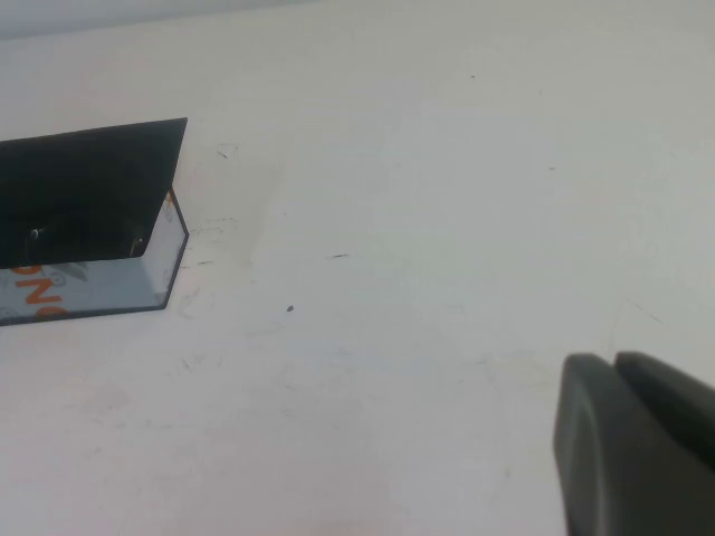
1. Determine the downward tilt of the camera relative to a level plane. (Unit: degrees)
39
